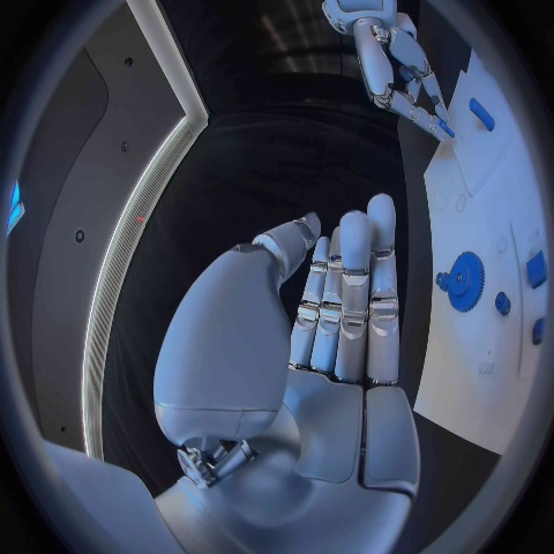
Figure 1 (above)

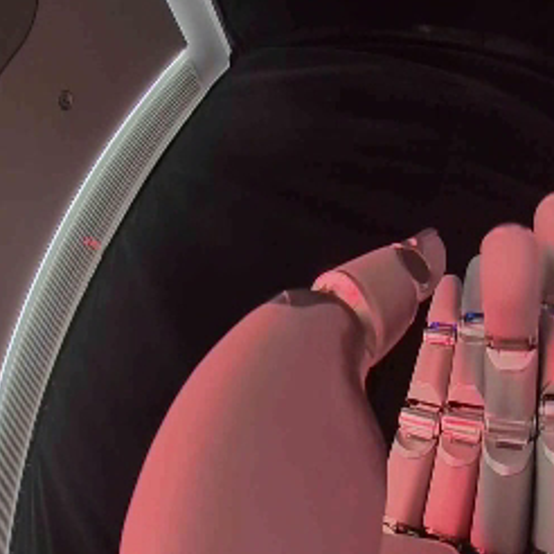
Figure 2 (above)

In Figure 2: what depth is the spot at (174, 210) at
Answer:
1176 mm.
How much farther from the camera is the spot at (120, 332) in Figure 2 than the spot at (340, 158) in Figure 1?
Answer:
296 mm.
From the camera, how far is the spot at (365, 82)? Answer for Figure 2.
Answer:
1035 mm.
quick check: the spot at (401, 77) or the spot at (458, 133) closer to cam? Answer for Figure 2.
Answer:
The spot at (458, 133).
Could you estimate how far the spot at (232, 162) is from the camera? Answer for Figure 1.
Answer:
922 mm.
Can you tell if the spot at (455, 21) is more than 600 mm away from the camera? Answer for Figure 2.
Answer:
Yes.
